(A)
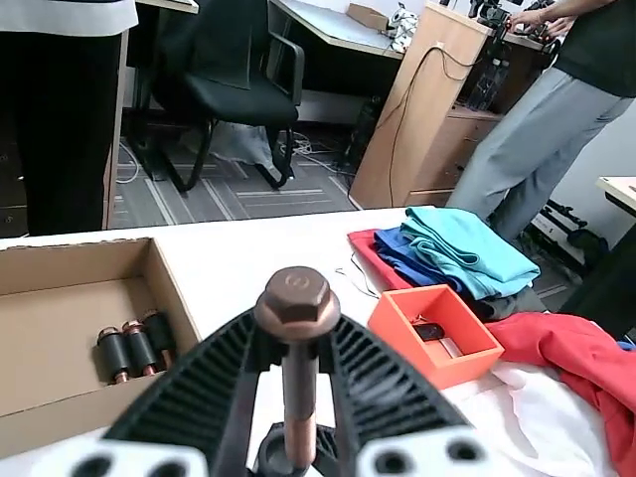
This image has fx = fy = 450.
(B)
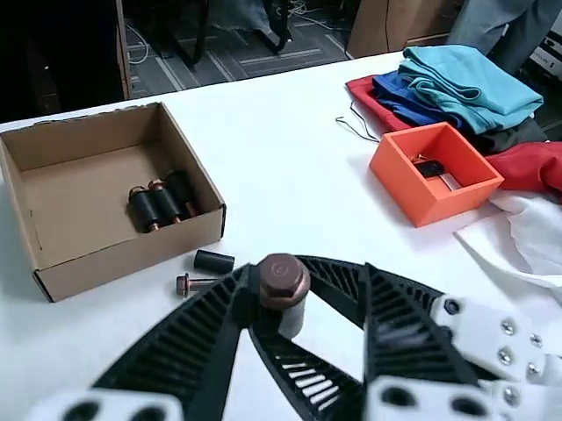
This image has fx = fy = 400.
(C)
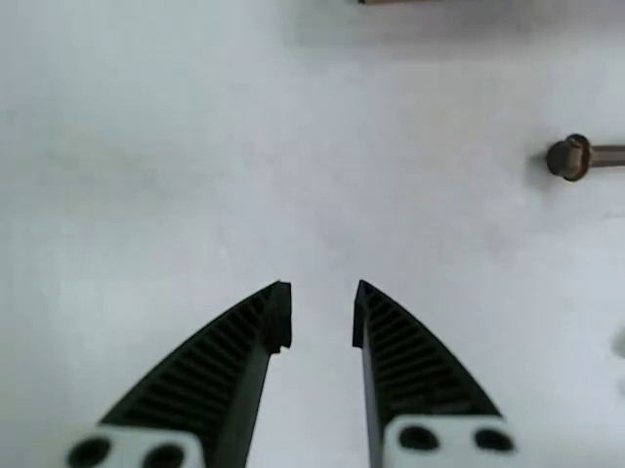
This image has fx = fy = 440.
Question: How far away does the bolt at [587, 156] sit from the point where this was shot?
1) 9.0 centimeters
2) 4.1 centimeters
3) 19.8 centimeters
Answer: 3

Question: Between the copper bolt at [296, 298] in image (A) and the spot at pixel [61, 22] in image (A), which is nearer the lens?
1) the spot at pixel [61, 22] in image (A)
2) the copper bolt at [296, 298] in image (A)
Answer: 2

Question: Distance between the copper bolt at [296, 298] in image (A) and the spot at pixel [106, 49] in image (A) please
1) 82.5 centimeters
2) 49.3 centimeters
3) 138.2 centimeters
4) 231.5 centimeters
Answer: 1

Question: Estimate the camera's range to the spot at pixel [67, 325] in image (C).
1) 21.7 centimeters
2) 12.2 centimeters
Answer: 1

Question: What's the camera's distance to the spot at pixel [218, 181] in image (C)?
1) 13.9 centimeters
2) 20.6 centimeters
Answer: 2

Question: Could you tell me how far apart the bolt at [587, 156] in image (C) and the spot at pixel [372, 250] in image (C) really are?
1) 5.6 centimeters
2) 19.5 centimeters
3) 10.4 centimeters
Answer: 3

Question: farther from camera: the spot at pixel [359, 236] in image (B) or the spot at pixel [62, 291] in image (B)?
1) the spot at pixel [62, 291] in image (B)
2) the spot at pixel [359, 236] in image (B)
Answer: 2

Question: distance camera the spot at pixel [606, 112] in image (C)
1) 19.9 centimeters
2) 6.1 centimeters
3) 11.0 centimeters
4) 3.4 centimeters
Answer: 1

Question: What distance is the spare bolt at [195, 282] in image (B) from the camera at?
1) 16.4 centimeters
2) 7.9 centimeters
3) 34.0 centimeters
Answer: 3

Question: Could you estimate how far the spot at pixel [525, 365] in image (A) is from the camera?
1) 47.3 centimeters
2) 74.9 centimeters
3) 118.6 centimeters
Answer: 1

